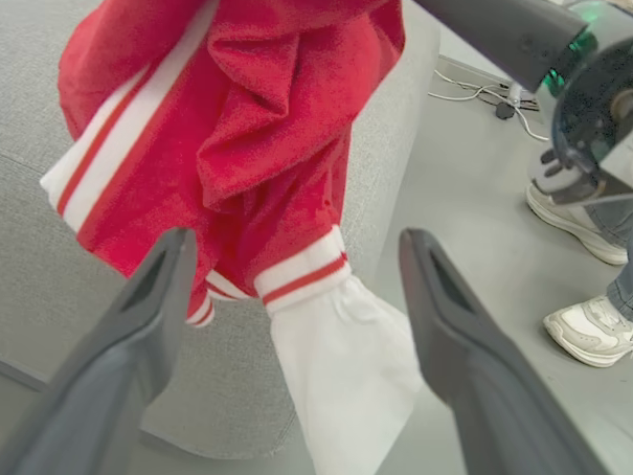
which farther the spot at pixel column 490, row 10 vs the spot at pixel column 6, row 84 ... The spot at pixel column 6, row 84
the spot at pixel column 608, row 217 depth ... 0.962m
closer one (the spot at pixel column 377, row 201, the spot at pixel column 471, row 93) ... The spot at pixel column 377, row 201
depth at the spot at pixel column 0, row 48 ... 0.399m
depth at the spot at pixel column 528, row 268 ... 0.922m
the spot at pixel column 0, row 48–the spot at pixel column 528, row 268 distance ... 0.846m
